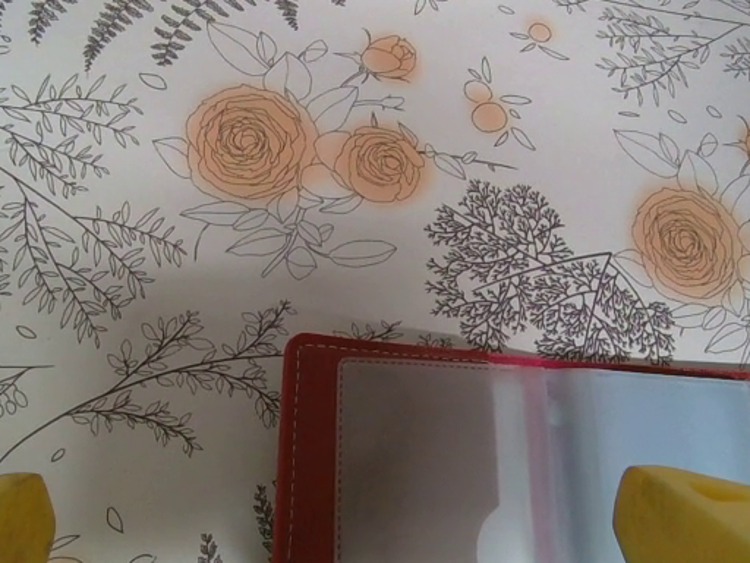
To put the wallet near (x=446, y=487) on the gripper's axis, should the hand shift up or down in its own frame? Shift down.
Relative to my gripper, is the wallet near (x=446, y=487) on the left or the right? From what I can see, right.
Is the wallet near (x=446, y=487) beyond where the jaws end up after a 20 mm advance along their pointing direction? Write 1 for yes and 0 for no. 1
